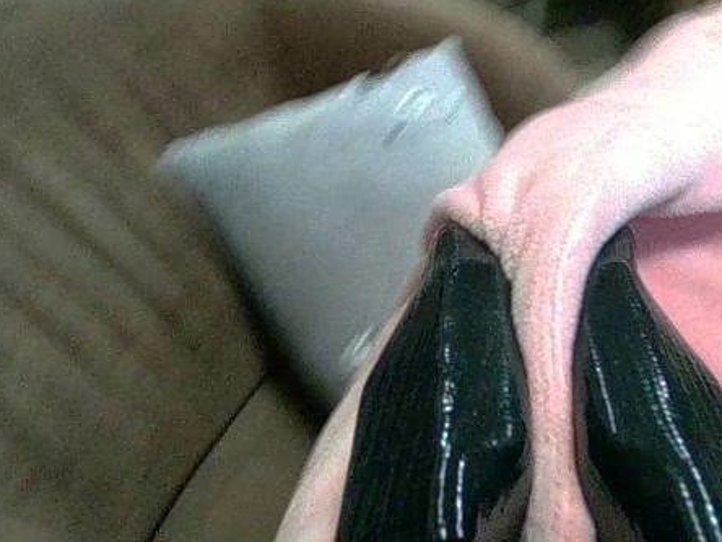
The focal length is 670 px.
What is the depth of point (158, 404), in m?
0.502
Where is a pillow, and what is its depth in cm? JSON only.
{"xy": [319, 187], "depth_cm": 51.6}
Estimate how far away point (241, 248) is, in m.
0.532
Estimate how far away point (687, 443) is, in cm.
6.1
